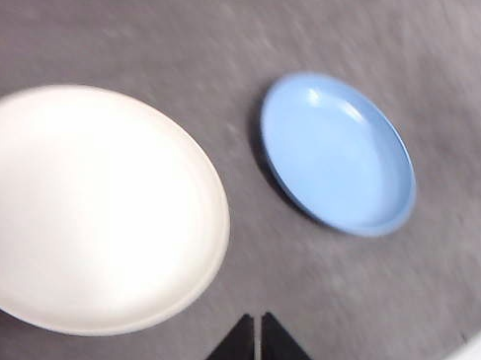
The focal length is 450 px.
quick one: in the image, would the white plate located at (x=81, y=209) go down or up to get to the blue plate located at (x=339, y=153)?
Up
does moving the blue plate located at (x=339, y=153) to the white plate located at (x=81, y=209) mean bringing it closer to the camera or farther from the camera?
Closer
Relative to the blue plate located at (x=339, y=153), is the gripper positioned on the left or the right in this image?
Left
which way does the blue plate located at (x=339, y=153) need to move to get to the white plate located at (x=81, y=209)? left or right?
Left
